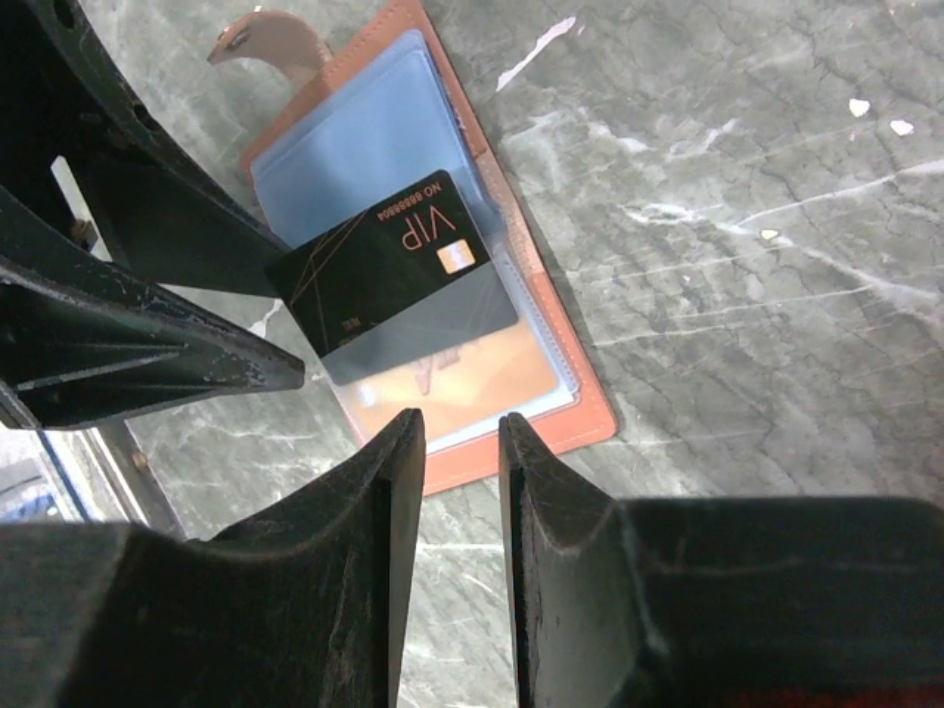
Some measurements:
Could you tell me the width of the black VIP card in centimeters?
5.3 centimetres

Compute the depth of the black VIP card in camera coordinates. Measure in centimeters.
20.0 centimetres

